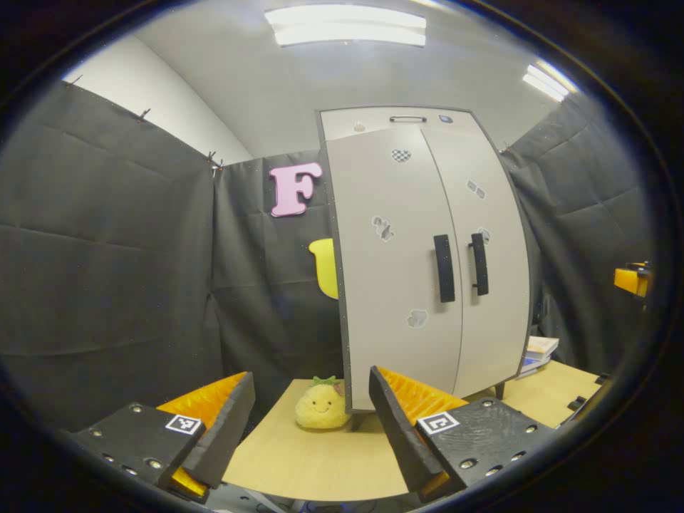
Q: Estimate depth: the grey shoe cabinet at (427,249). (Unit: millimeters) Roughly is fine. Spell it out.
A: five hundred thirty-six millimetres
Q: Say the depth of the yellow plush toy at (321,406). (Unit: millimeters) Roughly is fine. Spell it out.
A: six hundred fifty-two millimetres
Q: Compare the spot at (251,188) with the spot at (360,402): which one is closer to the camera?
A: the spot at (360,402)
Q: Under 700 millimetres from the camera, the spot at (327,215)? Reply YES or NO.
A: NO
Q: Is the spot at (254,288) nearer to the camera than the spot at (184,372), or the other way round?
A: the spot at (184,372)
Q: Depth estimate for the spot at (242,213), please. (Unit: millimeters) Roughly is fine. Spell it out.
A: one thousand two hundred twenty-five millimetres
